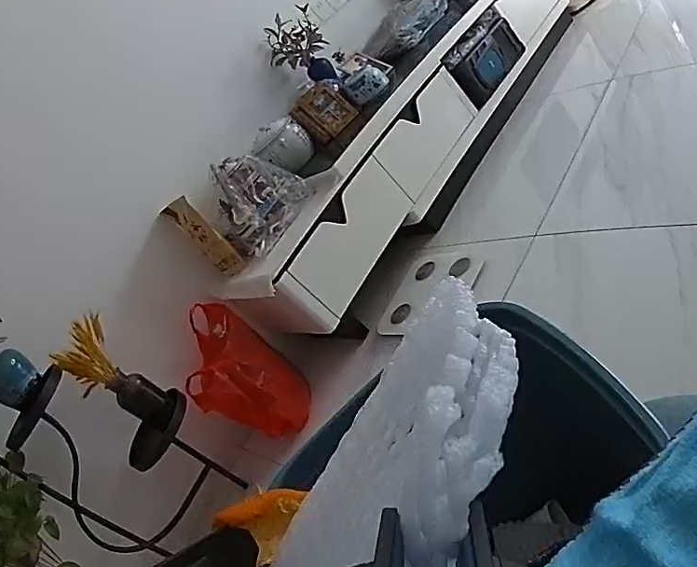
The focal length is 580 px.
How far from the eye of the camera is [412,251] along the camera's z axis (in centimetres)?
178.6

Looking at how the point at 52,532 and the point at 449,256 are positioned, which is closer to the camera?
the point at 52,532

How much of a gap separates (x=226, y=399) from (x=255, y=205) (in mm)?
557

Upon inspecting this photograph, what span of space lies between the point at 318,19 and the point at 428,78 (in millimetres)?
525

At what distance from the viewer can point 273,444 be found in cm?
161.8

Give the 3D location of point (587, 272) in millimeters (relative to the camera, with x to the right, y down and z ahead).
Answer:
(525, -35, 1195)

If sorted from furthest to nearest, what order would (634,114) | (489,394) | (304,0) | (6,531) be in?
(304,0) → (634,114) → (6,531) → (489,394)

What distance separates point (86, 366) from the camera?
4.240ft

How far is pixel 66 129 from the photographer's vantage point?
4.950 ft

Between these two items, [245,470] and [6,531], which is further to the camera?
[245,470]

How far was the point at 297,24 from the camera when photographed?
73.04 inches

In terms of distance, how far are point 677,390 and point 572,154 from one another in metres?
0.921

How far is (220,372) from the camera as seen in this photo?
1.490 metres

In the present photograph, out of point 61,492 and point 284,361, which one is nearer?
point 61,492

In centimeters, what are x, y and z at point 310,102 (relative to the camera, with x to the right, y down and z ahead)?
(-13.2, -59.0, 179.5)

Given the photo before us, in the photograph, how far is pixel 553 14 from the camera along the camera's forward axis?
7.235 ft

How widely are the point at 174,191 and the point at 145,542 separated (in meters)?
1.033

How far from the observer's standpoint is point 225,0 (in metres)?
1.779

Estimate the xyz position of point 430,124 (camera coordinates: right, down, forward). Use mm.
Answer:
(250, -516, 1782)

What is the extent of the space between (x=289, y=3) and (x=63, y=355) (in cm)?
141.5

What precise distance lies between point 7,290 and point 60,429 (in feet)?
1.436

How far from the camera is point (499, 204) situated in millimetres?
1637

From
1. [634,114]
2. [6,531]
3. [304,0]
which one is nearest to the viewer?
[6,531]
